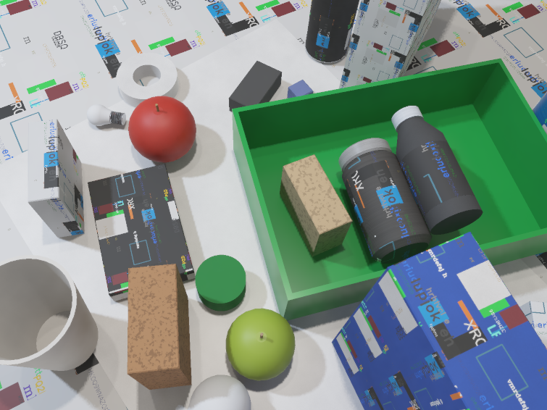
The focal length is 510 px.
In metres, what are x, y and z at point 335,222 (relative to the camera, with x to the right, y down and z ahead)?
(0.057, 0.016, 0.467)

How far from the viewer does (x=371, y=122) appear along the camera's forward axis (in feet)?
1.93

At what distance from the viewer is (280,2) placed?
0.68 metres

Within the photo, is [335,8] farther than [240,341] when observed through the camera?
Yes

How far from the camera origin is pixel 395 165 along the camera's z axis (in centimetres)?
50.3

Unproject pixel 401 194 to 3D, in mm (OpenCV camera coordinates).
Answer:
(123, -10, 484)

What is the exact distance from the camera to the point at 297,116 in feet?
1.76

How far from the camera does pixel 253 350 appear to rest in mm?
420

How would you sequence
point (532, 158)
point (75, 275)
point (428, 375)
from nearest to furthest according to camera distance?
point (428, 375) < point (75, 275) < point (532, 158)

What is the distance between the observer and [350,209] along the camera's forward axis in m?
0.54

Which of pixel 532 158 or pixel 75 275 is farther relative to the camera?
pixel 532 158

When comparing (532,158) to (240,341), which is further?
(532,158)

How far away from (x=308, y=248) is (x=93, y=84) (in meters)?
0.32

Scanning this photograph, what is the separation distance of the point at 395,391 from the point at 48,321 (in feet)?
1.04

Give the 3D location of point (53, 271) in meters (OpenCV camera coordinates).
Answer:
(-0.173, 0.052, 0.401)

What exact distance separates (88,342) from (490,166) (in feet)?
1.50

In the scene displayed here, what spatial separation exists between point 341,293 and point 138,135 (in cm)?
25.4

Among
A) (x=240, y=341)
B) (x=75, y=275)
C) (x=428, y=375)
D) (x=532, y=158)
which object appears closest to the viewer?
(x=428, y=375)

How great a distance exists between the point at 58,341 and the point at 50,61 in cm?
38.6

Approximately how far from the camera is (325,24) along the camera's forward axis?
1.887ft

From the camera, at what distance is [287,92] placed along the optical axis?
59.6cm

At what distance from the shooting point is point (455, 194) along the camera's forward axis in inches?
17.99

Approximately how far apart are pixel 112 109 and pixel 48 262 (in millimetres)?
251
